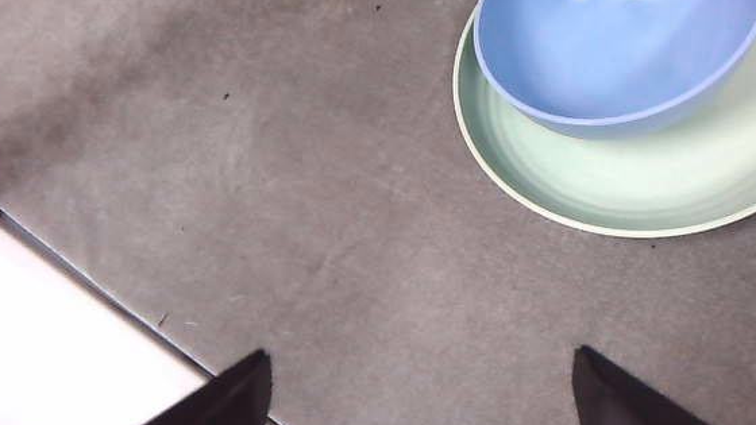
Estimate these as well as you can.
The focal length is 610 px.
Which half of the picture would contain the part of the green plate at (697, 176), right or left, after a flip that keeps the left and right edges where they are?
right
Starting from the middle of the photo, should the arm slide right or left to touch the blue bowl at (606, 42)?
right
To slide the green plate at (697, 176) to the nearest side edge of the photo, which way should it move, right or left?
right
